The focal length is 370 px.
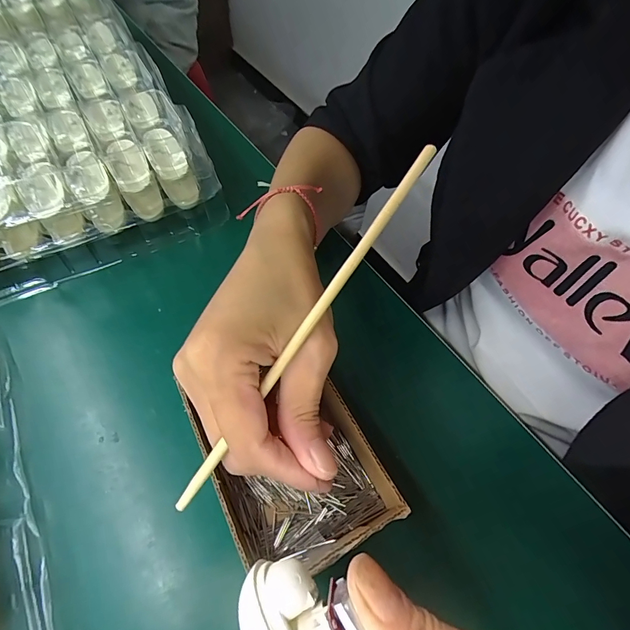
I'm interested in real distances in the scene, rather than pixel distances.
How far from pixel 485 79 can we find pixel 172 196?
0.233 m

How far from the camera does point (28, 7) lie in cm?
40.0

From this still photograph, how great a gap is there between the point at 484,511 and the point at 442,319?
170 mm

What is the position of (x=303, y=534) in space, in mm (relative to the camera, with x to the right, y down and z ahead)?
(-6, 119, 200)

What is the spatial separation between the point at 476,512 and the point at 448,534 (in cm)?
2.8

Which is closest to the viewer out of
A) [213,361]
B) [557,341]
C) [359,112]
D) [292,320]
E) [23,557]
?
[213,361]

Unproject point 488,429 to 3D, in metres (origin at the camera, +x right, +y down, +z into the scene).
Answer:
(0.147, 0.097, 0.310)

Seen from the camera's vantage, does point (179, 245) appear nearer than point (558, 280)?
No

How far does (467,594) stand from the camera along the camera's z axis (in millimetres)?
256

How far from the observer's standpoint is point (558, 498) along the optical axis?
0.889 feet

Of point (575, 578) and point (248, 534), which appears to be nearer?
point (248, 534)

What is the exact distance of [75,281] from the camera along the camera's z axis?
0.944ft

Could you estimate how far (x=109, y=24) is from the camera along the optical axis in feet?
1.274

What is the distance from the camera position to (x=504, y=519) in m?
0.278

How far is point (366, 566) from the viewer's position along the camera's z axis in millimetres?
120

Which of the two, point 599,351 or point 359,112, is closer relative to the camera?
point 599,351

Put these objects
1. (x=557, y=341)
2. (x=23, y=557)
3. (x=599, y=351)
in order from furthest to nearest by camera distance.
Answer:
1. (x=557, y=341)
2. (x=599, y=351)
3. (x=23, y=557)

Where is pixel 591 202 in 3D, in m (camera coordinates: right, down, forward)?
(0.144, -0.058, 0.190)

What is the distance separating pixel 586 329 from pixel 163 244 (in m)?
0.315

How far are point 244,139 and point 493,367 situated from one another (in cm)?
34.9

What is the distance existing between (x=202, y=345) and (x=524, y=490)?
0.278m

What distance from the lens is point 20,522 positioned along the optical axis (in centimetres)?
19.3

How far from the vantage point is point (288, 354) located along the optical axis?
6.26 inches
